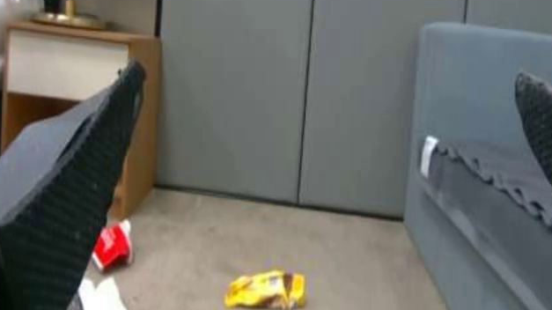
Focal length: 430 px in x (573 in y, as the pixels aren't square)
* **camera range to the yellow wrapper near (268,290) (cm):** 98.8
